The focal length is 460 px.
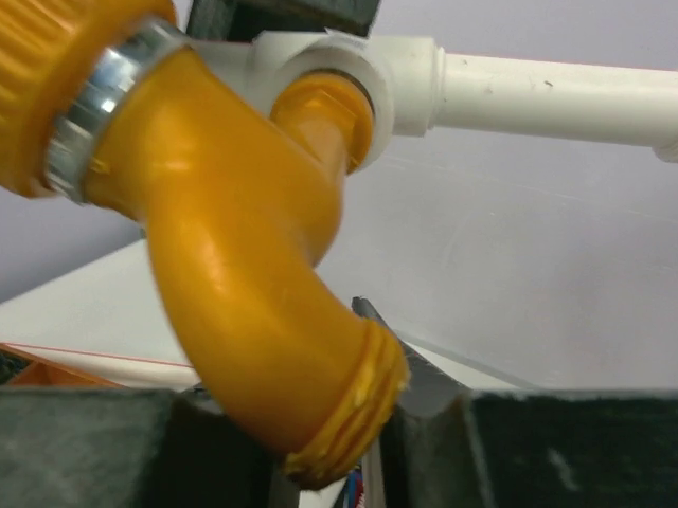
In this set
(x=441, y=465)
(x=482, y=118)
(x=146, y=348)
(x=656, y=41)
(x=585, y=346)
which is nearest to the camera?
(x=441, y=465)

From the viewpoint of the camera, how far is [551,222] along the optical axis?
488mm

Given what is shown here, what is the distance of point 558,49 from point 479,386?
370 millimetres

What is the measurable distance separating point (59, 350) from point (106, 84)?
0.583 metres

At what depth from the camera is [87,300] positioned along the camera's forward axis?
67.3 cm

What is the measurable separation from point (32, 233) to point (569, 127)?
77.1 cm

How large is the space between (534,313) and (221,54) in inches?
18.76

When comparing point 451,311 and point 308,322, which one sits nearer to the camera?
point 308,322

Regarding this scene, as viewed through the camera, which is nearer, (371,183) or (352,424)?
(352,424)

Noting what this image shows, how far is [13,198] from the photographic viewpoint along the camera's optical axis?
2.157 ft

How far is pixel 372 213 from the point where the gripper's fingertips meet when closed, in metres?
0.461

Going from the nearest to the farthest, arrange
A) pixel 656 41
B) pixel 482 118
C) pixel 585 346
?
pixel 482 118 < pixel 656 41 < pixel 585 346

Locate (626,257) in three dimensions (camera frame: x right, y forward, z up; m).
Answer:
(0.292, 0.463, -0.004)

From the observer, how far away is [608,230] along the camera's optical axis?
1.516 feet

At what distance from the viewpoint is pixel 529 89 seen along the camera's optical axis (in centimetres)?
15.5

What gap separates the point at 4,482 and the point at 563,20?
497 mm

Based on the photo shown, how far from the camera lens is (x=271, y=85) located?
0.169 metres

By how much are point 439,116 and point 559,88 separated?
0.041m

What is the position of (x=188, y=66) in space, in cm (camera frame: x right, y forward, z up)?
(-2.6, 7.7, 3.2)

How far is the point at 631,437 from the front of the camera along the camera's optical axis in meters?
0.032

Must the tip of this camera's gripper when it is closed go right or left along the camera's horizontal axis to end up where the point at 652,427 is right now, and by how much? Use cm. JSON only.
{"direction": "right", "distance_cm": 2.5}

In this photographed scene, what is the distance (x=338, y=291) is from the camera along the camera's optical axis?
2.263 feet

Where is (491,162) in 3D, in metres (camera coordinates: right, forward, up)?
(0.164, 0.496, 0.099)

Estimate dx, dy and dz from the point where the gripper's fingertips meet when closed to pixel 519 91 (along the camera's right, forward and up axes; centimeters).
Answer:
(6.4, 0.7, 7.3)

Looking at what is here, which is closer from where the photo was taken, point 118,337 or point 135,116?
point 135,116

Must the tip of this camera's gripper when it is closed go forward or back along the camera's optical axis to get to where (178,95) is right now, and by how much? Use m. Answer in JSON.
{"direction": "back", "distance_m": 0.076}

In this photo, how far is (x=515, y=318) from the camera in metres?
0.552
